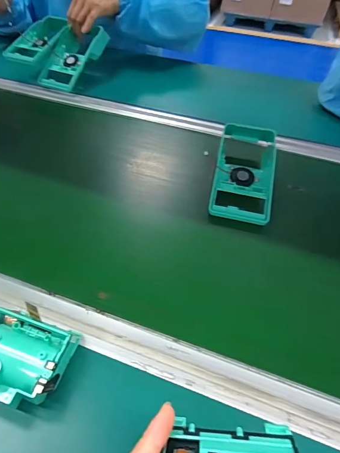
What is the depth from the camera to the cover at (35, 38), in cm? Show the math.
Opposite edges: (17, 62), (60, 18)
Physical size across the line of sight ~ 13.5 cm
Apparent size = sqrt((60 - 17)**2 + (62 - 18)**2) = 62 px
Focal length ~ 330 px
Distance from the camera = focal length * physical size / apparent size = 330 * 13.5 / 62 = 71.9 cm
